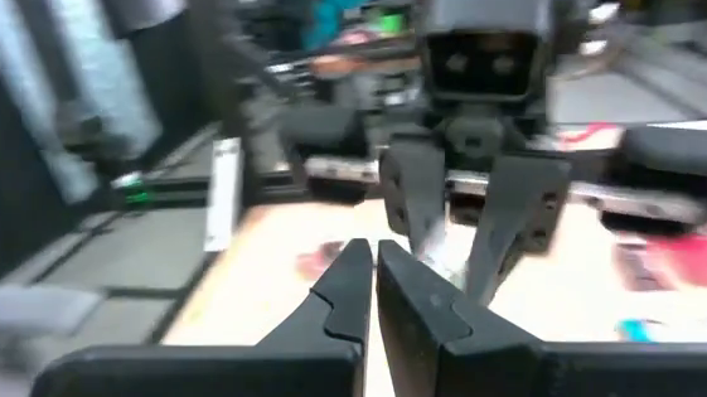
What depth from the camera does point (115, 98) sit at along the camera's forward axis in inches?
111.39

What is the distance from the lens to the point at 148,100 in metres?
3.10

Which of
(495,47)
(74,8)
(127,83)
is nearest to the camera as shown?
(495,47)

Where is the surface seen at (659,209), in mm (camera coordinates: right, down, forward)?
(119, 4, 161)

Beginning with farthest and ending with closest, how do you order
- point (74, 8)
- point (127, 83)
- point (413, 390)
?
point (127, 83)
point (74, 8)
point (413, 390)

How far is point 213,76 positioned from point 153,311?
0.966ft

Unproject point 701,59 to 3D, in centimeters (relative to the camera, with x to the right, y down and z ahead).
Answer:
(264.1, -105.2, 314.2)

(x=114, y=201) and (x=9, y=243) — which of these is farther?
(x=9, y=243)

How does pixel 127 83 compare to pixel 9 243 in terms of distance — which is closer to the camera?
pixel 9 243

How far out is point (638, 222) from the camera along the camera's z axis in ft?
0.59

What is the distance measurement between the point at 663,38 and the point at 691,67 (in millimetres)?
462

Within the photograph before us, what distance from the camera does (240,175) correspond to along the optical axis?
57.2 cm

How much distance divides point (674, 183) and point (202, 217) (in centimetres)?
57.1

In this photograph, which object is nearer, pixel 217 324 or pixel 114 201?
pixel 217 324

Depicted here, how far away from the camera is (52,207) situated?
225.2 cm

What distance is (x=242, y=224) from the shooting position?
56.8 centimetres

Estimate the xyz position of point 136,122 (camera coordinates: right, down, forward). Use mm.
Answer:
(-1629, -568, 3015)

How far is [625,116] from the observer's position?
259.4cm

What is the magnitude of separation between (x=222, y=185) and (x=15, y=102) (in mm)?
2195

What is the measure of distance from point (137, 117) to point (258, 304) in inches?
122.24

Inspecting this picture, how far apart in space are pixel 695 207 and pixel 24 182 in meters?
2.69

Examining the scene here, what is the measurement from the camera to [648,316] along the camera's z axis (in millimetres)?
340

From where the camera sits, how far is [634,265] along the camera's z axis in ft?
1.28
